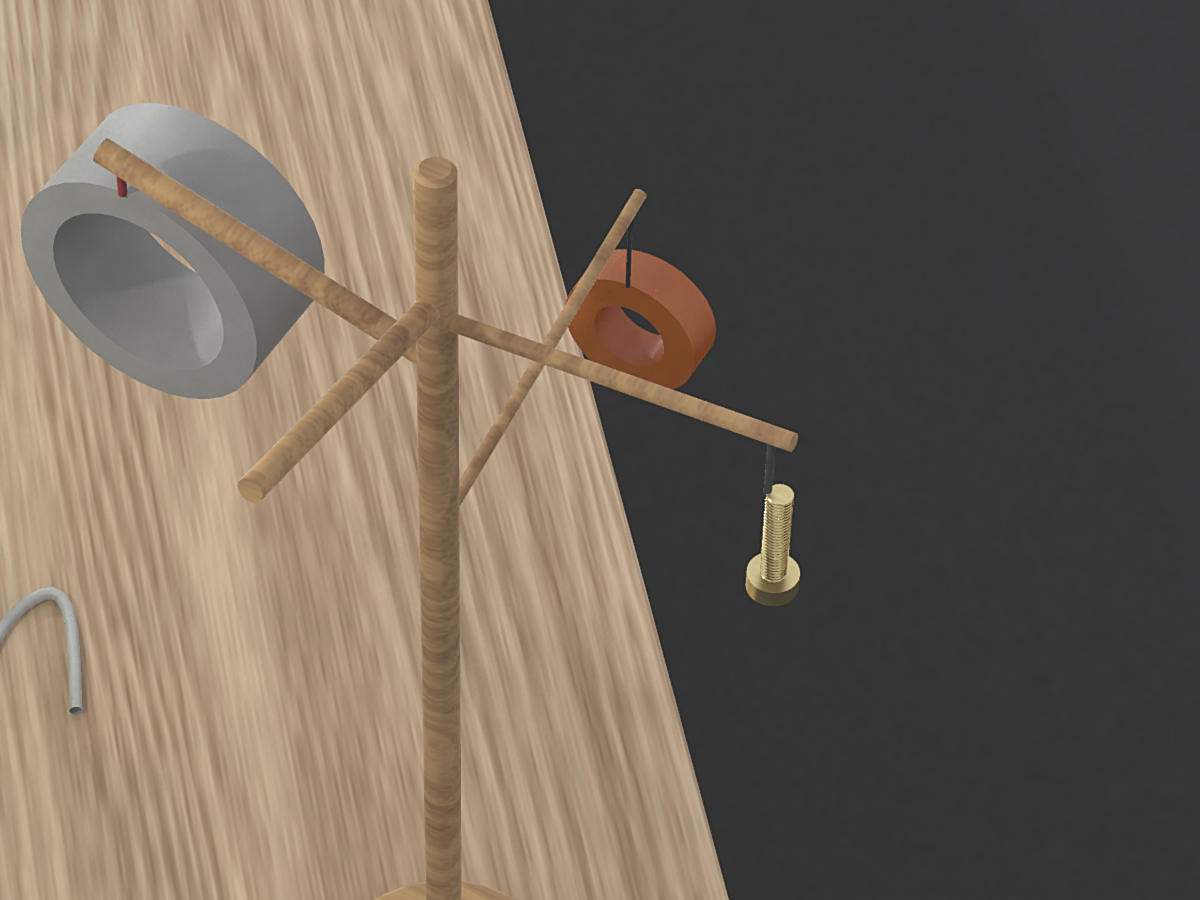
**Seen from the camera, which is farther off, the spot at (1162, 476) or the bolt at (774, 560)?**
Of the spot at (1162, 476) and the bolt at (774, 560), the one sitting further away is the spot at (1162, 476).

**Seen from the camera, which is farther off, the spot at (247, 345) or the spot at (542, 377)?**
Of the spot at (247, 345) and the spot at (542, 377), the one sitting further away is the spot at (542, 377).

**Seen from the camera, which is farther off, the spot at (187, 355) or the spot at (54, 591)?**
Of the spot at (187, 355) and the spot at (54, 591), the one sitting further away is the spot at (54, 591).

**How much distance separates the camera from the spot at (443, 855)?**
The scene depth at the spot at (443, 855) is 167 cm.

